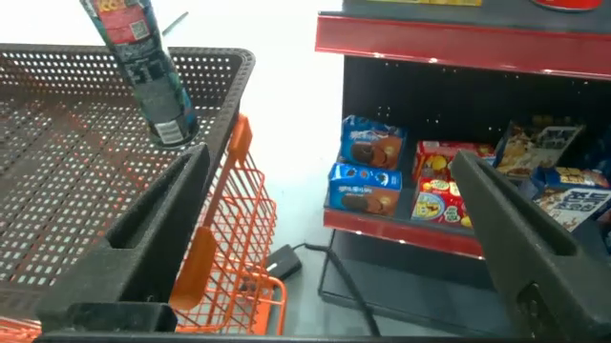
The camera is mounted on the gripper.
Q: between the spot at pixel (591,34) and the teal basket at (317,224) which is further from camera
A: Not in this picture.
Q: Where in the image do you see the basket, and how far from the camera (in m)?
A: (57,191), 0.379 m
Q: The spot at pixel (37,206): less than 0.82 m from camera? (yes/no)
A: Yes.
